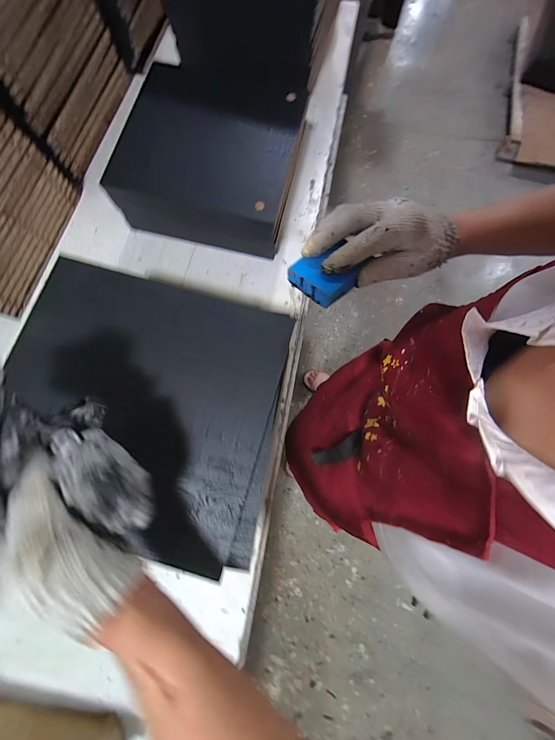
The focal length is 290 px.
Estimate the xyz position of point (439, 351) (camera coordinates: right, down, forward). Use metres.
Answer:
(0.145, -0.016, 0.255)

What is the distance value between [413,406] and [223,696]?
0.832 feet

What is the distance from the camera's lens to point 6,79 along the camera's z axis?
16.04 inches

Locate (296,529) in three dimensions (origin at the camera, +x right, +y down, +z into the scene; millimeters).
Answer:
(81, 678, 1214)

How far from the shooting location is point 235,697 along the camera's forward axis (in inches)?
7.60

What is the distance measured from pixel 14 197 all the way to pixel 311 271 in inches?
20.28

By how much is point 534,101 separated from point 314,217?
1.975 metres

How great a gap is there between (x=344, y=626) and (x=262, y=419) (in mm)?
1322

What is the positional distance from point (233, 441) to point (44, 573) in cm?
16.0

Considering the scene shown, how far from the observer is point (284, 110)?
1.586 feet

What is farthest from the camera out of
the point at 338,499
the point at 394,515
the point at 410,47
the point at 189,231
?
the point at 410,47

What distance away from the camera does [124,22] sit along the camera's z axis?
0.558 meters

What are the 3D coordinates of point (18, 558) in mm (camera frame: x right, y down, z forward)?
(-145, 106, 160)

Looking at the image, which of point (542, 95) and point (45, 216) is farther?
point (542, 95)

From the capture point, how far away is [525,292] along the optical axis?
8.25 inches

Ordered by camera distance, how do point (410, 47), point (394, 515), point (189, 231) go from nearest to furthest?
1. point (394, 515)
2. point (189, 231)
3. point (410, 47)

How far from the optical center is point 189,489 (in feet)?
0.913

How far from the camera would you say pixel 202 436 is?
28.7 centimetres

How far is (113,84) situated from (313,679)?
6.264 feet

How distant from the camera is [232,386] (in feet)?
1.009

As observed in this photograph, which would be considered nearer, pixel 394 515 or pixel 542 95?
pixel 394 515

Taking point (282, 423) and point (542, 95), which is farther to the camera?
point (542, 95)

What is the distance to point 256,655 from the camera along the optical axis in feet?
3.603
